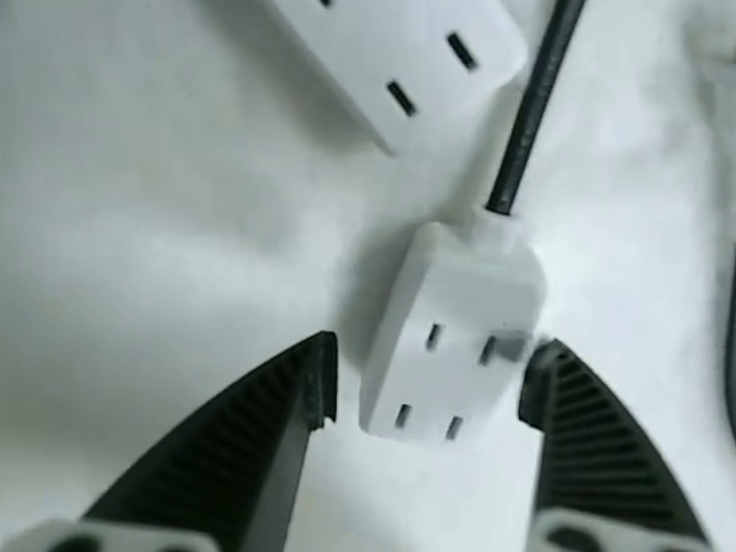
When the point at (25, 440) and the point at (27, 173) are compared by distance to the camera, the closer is the point at (27, 173).
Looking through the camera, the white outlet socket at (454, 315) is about five inches away.
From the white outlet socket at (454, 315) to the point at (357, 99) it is two inches.
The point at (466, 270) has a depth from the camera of five inches.
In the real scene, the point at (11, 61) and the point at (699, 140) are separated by six inches, point to point.
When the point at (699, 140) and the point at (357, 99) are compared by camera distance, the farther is the point at (699, 140).
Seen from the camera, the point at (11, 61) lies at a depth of five inches.
